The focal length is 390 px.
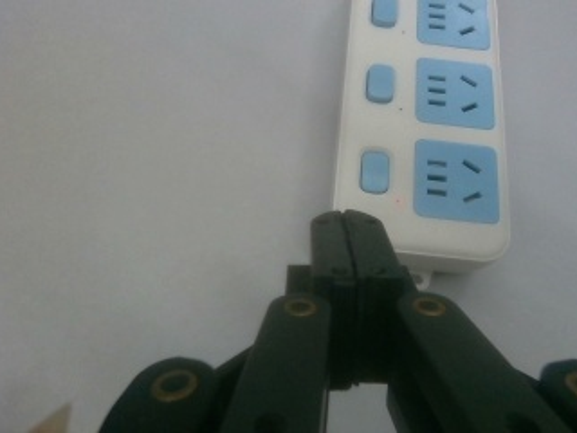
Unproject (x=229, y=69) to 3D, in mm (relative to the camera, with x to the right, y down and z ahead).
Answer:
(-30, -78, 208)

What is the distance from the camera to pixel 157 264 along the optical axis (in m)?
0.176

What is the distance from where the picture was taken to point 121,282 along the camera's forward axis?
174mm

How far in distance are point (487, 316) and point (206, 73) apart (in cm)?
18.1

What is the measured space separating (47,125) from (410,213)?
179 mm

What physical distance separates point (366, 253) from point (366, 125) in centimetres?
9.1

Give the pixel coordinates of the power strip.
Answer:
(417, 127)

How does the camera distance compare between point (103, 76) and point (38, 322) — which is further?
point (103, 76)

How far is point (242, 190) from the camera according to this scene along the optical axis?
0.187m

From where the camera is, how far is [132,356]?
0.165 m

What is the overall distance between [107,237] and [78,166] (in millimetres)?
40

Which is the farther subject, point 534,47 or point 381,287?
point 534,47

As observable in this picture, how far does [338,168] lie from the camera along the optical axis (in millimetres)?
159

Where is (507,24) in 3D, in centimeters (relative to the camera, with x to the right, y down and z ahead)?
(12.5, -11.0, 21.6)

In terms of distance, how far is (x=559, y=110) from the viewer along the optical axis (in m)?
0.198

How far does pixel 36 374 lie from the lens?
16.3 cm

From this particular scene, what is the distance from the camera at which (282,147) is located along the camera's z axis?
19.4 centimetres

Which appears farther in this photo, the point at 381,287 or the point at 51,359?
the point at 51,359
